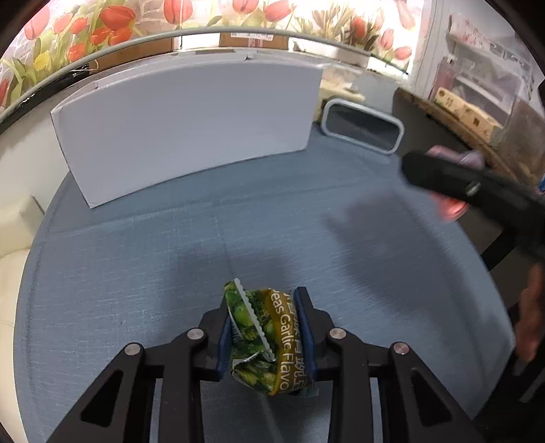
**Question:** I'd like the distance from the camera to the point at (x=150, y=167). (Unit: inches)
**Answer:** Around 7.3 in

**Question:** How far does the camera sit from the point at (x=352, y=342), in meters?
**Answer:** Around 0.069 m

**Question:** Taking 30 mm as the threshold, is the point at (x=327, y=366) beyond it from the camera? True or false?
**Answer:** True

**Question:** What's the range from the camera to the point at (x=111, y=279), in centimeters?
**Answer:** Around 12.6 cm

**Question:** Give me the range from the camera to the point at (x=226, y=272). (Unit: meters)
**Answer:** Around 0.147 m

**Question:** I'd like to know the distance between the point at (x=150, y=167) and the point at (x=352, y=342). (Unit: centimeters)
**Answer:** Around 21.7 cm

